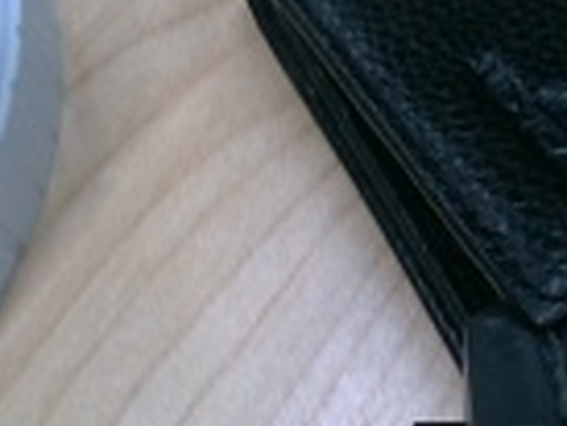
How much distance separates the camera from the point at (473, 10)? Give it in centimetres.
10.9
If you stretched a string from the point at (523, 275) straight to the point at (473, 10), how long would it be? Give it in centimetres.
3.8
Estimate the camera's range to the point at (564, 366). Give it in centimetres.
8.2
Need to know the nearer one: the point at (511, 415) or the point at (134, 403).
point at (511, 415)
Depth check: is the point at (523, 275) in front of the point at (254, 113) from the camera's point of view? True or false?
true
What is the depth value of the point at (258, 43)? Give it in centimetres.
16.0
